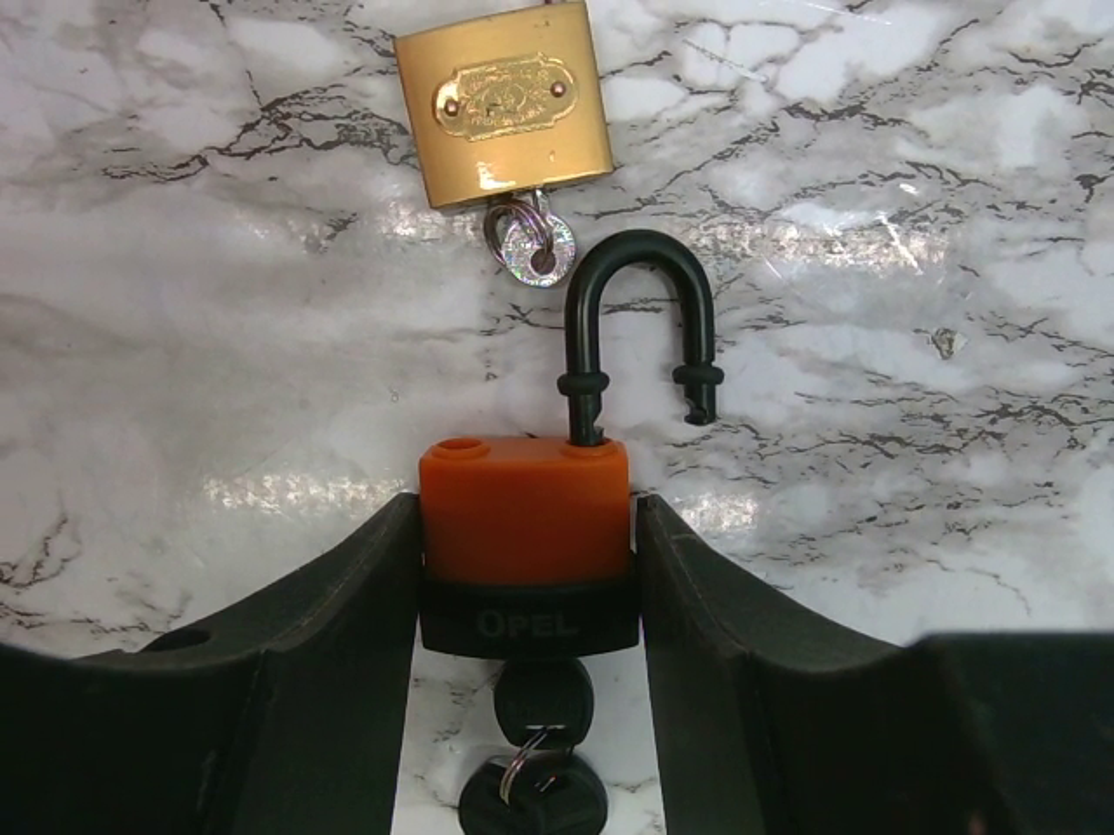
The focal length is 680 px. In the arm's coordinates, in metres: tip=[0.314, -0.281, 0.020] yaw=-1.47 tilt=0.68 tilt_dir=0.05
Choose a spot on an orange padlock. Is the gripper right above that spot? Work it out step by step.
Orange padlock: pixel (524, 508)
Spot straight below the gripper: (532, 511)
Gap right in the image ~ -0.001 m
Gap up in the image ~ 0.005 m
Image right, in the arm's axes = (cos(yaw), sin(yaw)) = (cos(-1.47), sin(-1.47)) = (0.101, -0.995)
Image up, in the arm's axes = (-sin(yaw), cos(yaw)) = (0.995, 0.101)
Move = gap right * image right + gap up * image up = -0.001 * (0.101, -0.995) + 0.005 * (0.995, 0.101) = (0.005, 0.002) m
Target = tip + move = (0.314, -0.281) + (0.005, 0.002) = (0.319, -0.279) m
Distance to move = sqrt(0.005**2 + 0.002**2) = 0.005 m
Lined up (within 0.02 m)? 0.005 < 0.02, so yes
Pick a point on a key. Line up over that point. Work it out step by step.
Key: pixel (543, 701)
Spot straight below the gripper: (532, 511)
Gap right in the image ~ 0.002 m
Gap up in the image ~ -0.042 m
Image right, in the arm's axes = (cos(yaw), sin(yaw)) = (cos(-1.47), sin(-1.47)) = (0.101, -0.995)
Image up, in the arm's axes = (-sin(yaw), cos(yaw)) = (0.995, 0.101)
Move = gap right * image right + gap up * image up = 0.002 * (0.101, -0.995) + (-0.042) * (0.995, 0.101) = (-0.042, -0.006) m
Target = tip + move = (0.314, -0.281) + (-0.042, -0.006) = (0.272, -0.287) m
Distance to move = sqrt((-0.042)**2 + (-0.006)**2) = 0.042 m
Lined up already (within 0.02 m)? 0.042 >= 0.02, so no
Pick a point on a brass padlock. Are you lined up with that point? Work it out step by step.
Brass padlock: pixel (507, 105)
Spot straight below the gripper: (532, 511)
Gap right in the image ~ -0.004 m
Gap up in the image ~ 0.082 m
Image right, in the arm's axes = (cos(yaw), sin(yaw)) = (cos(-1.47), sin(-1.47)) = (0.101, -0.995)
Image up, in the arm's axes = (-sin(yaw), cos(yaw)) = (0.995, 0.101)
Move = gap right * image right + gap up * image up = -0.004 * (0.101, -0.995) + 0.082 * (0.995, 0.101) = (0.081, 0.012) m
Target = tip + move = (0.314, -0.281) + (0.081, 0.012) = (0.395, -0.269) m
Distance to move = sqrt(0.081**2 + 0.012**2) = 0.082 m
Lined up (within 0.02 m)? 0.082 >= 0.02, so no
